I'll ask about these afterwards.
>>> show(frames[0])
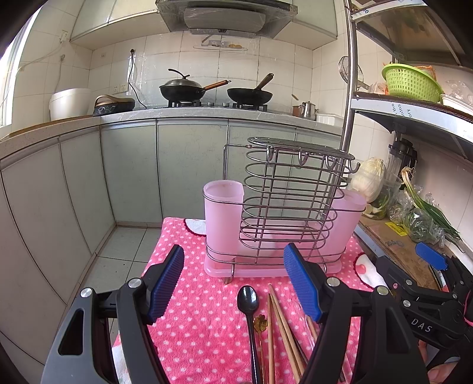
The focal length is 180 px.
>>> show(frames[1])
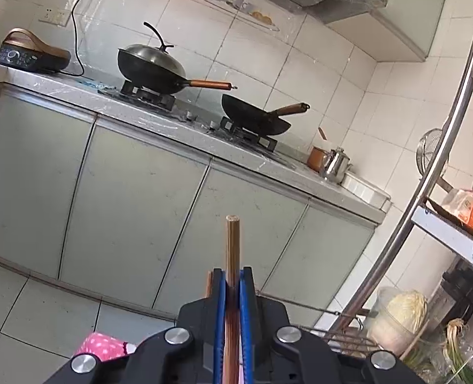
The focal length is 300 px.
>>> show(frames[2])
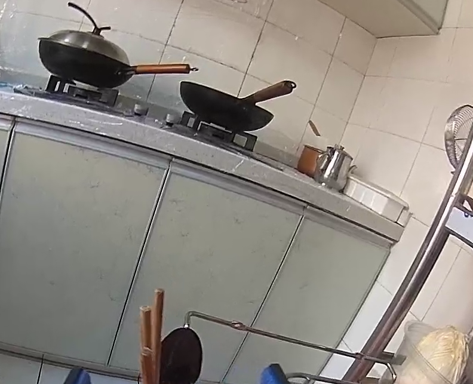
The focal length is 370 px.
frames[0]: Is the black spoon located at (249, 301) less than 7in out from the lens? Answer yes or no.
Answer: no
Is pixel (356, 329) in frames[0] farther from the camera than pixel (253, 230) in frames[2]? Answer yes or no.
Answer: no
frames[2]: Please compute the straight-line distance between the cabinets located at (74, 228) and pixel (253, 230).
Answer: 18.6in
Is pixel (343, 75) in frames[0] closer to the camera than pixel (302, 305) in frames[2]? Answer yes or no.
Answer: yes
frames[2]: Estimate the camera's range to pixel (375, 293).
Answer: 45.7in
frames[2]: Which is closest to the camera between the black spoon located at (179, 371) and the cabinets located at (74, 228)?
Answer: the black spoon
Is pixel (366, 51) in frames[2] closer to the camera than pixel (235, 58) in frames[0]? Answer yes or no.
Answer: no
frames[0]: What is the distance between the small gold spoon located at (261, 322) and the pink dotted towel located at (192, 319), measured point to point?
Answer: 4.1in
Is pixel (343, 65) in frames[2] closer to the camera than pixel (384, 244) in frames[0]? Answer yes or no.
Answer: no
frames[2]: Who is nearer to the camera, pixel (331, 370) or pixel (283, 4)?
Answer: pixel (331, 370)
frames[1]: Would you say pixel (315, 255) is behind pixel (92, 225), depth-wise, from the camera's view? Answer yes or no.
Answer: yes
